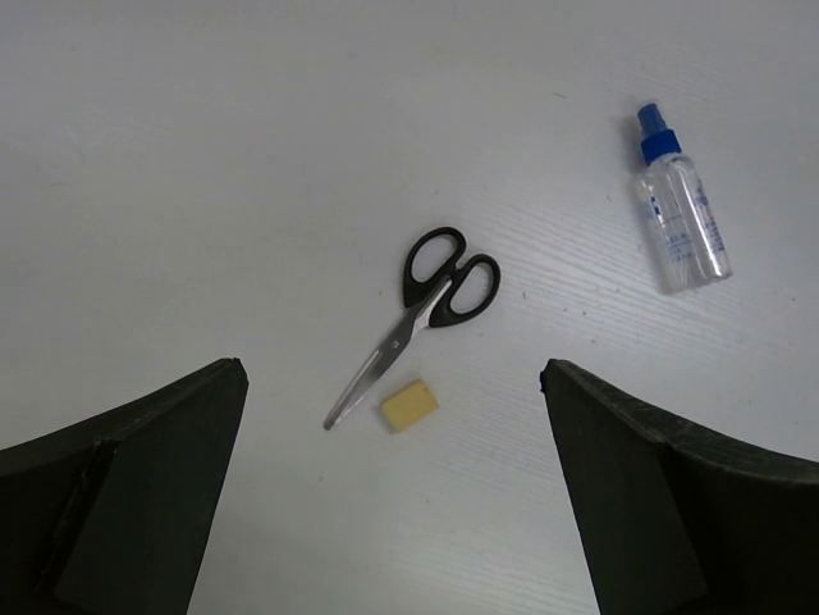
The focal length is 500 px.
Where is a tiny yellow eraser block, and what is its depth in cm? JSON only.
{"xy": [405, 409], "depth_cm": 32.2}
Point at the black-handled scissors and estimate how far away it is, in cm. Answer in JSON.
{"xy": [428, 300], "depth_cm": 33.5}
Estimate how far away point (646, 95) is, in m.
0.360
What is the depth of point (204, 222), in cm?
33.9
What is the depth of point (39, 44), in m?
0.346
